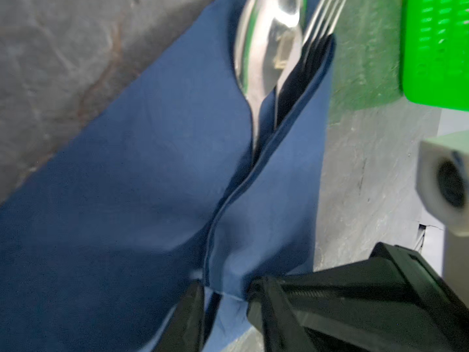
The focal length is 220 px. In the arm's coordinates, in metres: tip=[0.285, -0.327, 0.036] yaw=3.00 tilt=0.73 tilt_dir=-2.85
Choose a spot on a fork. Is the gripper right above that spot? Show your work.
Fork: pixel (326, 10)
Spot straight below the gripper: (213, 281)
Offset right in the picture ≈ 0.087 m
Offset up in the picture ≈ 0.129 m
Picture right, in the arm's axes = (cos(yaw), sin(yaw)) = (cos(3.00), sin(3.00)) = (-0.990, 0.141)
Picture up, in the arm's axes = (-sin(yaw), cos(yaw)) = (-0.141, -0.990)
Move = offset right * picture right + offset up * picture up = 0.087 * (-0.990, 0.141) + 0.129 * (-0.141, -0.990) = (-0.104, -0.115) m
New position = tip + move = (0.285, -0.327) + (-0.104, -0.115) = (0.181, -0.442) m
Distance to move = sqrt((-0.104)^2 + (-0.115)^2) = 0.155 m
Lined up (within 0.02 m)? 0.155 >= 0.02, so no
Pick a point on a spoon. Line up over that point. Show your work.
Spoon: pixel (267, 35)
Spot straight below the gripper: (213, 281)
Offset right in the picture ≈ 0.023 m
Offset up in the picture ≈ 0.100 m
Picture right, in the arm's axes = (cos(yaw), sin(yaw)) = (cos(3.00), sin(3.00)) = (-0.990, 0.141)
Picture up, in the arm's axes = (-sin(yaw), cos(yaw)) = (-0.141, -0.990)
Move = offset right * picture right + offset up * picture up = 0.023 * (-0.990, 0.141) + 0.100 * (-0.141, -0.990) = (-0.037, -0.096) m
New position = tip + move = (0.285, -0.327) + (-0.037, -0.096) = (0.248, -0.423) m
Distance to move = sqrt((-0.037)^2 + (-0.096)^2) = 0.103 m
Lined up before moving (within 0.02 m)? 0.103 >= 0.02, so no
